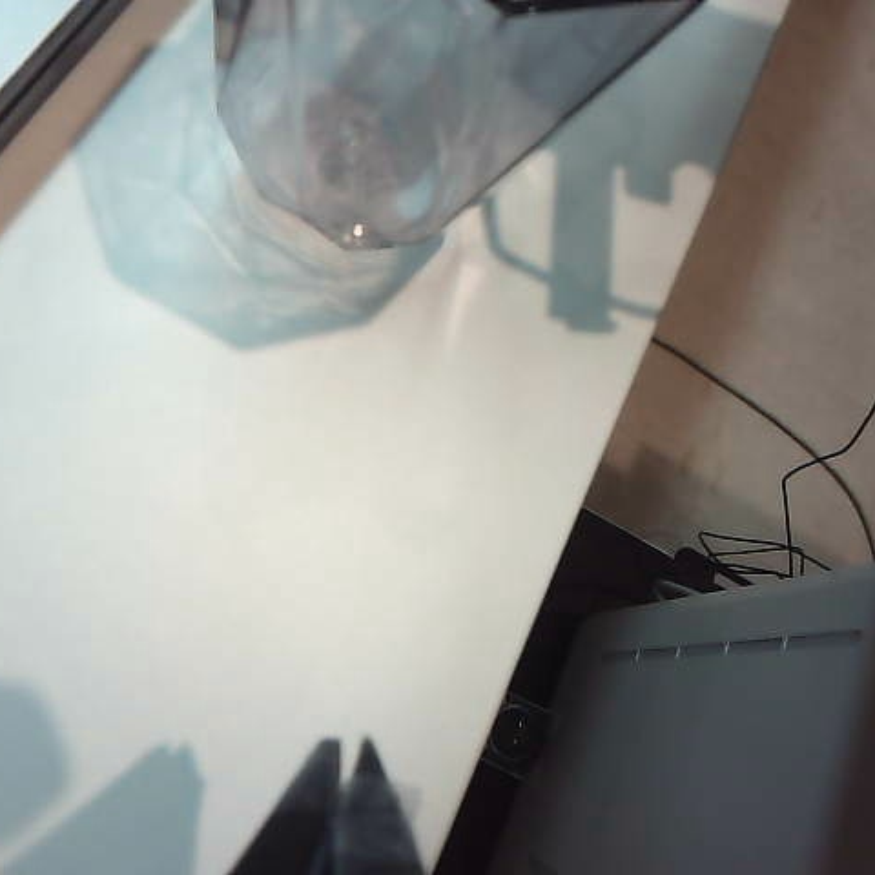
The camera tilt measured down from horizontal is 67°.
